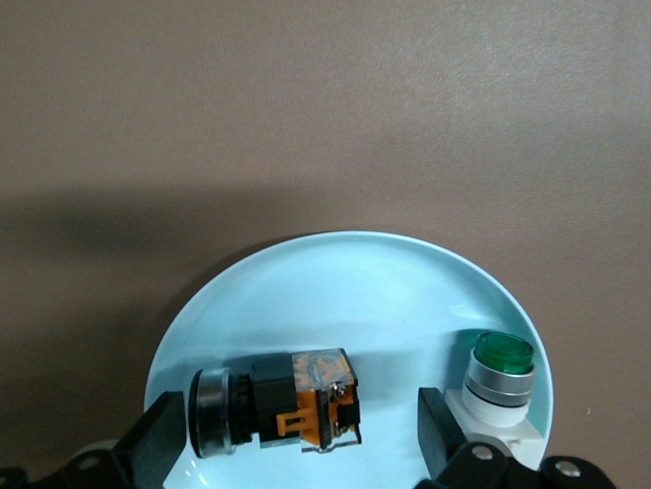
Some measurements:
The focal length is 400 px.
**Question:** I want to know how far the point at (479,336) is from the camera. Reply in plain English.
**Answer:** In this image, the depth of the point at (479,336) is roughly 0.176 m.

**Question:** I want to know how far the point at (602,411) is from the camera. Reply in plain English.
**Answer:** In this image, the depth of the point at (602,411) is roughly 0.201 m.

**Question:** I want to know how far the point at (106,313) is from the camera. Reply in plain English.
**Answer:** In this image, the depth of the point at (106,313) is roughly 0.178 m.

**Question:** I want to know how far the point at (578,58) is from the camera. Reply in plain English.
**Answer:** In this image, the depth of the point at (578,58) is roughly 0.157 m.

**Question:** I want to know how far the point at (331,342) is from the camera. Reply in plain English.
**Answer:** In this image, the depth of the point at (331,342) is roughly 0.183 m.

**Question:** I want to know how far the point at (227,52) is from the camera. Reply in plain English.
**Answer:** In this image, the depth of the point at (227,52) is roughly 0.152 m.

